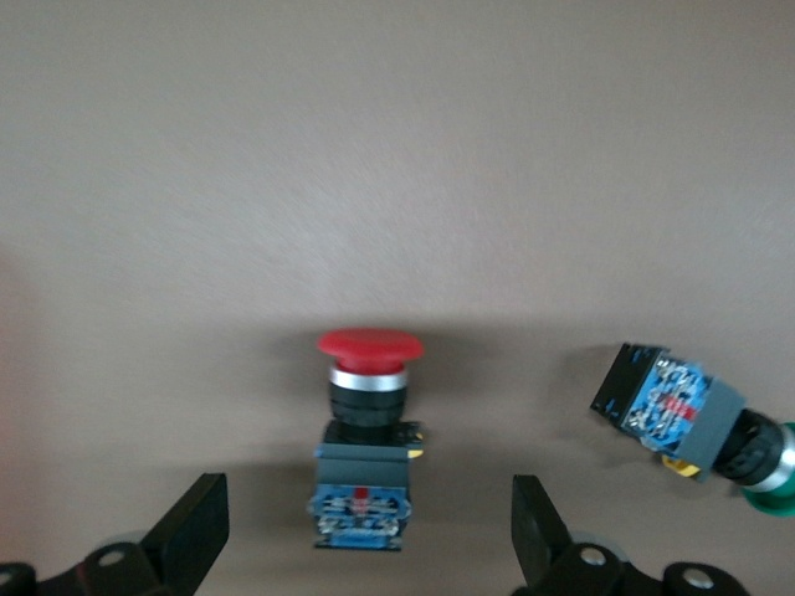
Is the pointing axis of your fingers within 0.01 m of the red button at (x=363, y=411)? Return a boolean.
Answer: False
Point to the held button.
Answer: This photo doesn't show any held button.
